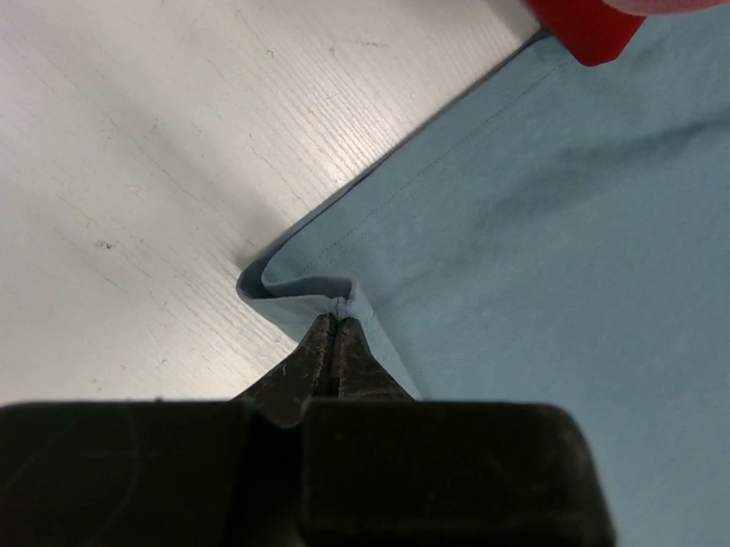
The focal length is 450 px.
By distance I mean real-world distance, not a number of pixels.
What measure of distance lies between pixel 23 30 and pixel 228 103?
0.244 ft

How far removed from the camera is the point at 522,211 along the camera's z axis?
23.2 centimetres

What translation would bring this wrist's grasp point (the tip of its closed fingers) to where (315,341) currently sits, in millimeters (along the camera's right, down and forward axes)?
(-5, 0, -32)

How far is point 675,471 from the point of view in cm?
36.0

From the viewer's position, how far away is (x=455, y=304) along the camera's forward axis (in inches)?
9.59

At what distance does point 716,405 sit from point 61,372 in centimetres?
44.1

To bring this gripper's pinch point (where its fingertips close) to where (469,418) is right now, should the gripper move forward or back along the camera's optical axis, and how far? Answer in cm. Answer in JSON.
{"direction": "back", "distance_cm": 11.6}

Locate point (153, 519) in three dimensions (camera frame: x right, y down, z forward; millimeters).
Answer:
(-14, 16, 30)

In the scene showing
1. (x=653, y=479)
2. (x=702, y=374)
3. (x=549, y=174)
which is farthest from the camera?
(x=653, y=479)

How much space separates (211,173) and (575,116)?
0.18 meters

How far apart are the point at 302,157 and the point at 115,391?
149 millimetres

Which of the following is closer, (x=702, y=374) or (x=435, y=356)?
(x=435, y=356)

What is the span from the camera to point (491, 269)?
240 mm

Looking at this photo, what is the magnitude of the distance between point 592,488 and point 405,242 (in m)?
0.20

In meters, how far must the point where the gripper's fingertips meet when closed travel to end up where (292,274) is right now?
0.07

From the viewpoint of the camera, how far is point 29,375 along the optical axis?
0.21 meters

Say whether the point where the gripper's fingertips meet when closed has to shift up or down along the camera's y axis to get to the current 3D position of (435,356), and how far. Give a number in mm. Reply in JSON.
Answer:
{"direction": "down", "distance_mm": 28}

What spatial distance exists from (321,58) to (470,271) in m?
0.13

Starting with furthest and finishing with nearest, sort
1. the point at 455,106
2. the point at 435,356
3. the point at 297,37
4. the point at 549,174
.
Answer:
the point at 435,356 → the point at 549,174 → the point at 455,106 → the point at 297,37

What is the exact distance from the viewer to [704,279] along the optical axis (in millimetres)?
288

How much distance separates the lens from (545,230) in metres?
0.24

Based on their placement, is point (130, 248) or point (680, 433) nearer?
point (130, 248)

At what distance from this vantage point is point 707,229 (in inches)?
10.70

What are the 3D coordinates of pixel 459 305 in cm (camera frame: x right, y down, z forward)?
(5.6, 1.5, 24.5)

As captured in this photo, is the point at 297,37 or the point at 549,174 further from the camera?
the point at 549,174

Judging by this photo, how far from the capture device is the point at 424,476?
31mm

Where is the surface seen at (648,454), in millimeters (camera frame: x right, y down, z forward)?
(226, 137, 343)
